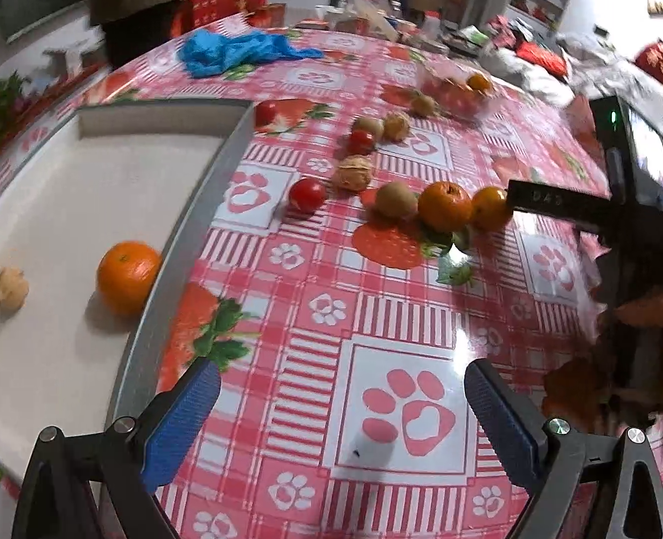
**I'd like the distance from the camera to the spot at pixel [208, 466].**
4.3 inches

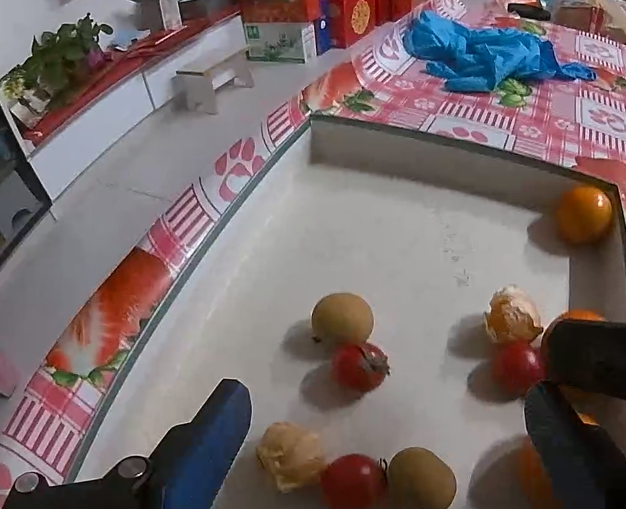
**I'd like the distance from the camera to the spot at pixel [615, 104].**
13.1 inches

